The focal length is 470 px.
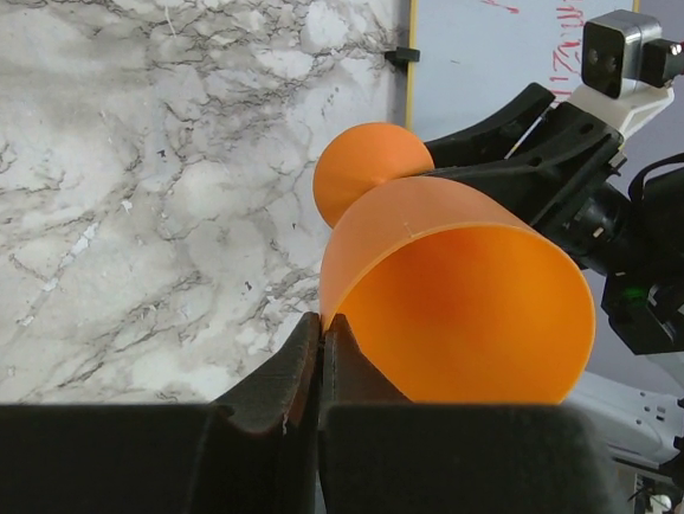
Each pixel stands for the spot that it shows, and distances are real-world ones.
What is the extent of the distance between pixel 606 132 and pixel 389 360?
0.594 ft

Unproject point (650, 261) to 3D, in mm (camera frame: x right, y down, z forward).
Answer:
(217, 3, 320)

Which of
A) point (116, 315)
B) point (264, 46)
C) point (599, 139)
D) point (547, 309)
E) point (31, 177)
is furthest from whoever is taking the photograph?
point (264, 46)

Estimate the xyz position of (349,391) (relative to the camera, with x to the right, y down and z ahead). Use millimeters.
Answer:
(1, 24, 84)

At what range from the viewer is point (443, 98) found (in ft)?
1.87

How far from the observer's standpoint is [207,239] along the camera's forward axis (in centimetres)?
37.8

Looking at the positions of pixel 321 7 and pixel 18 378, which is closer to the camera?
pixel 18 378

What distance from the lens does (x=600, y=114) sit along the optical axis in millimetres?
276

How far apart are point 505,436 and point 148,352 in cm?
35.3

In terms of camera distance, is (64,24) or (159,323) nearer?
(64,24)

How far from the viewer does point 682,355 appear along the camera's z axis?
355 mm

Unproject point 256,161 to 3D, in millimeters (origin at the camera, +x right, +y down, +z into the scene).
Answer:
(-76, -84, 413)

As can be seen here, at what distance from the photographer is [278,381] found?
8.9 centimetres

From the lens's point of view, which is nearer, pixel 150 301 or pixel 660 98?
pixel 660 98

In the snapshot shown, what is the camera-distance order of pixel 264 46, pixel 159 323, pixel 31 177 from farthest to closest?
1. pixel 264 46
2. pixel 159 323
3. pixel 31 177

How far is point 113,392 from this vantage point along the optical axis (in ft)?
1.06

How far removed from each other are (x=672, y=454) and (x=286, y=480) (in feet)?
1.84

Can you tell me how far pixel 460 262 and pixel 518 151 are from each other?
14.9 centimetres

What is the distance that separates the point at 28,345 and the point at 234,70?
254 mm

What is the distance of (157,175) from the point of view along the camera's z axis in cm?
33.8

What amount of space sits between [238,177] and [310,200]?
98 millimetres

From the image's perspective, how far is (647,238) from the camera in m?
0.31

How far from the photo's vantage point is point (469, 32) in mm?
563
